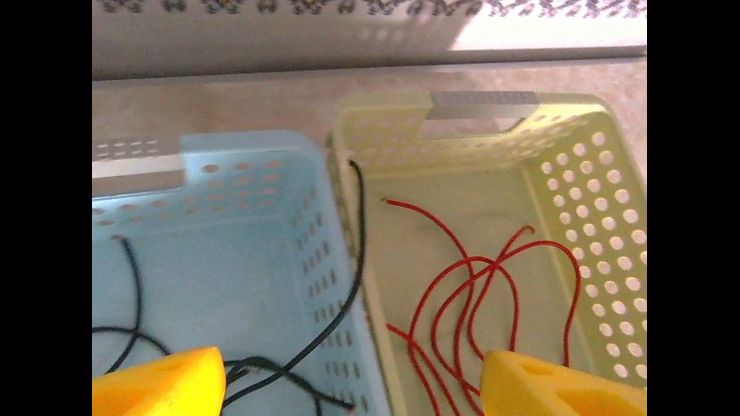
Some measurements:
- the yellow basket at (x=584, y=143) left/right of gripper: Right
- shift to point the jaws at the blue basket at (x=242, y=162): Left by 54 mm, up by 22 mm
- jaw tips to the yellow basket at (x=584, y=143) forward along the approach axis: 210 mm
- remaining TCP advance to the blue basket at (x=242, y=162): 109 mm
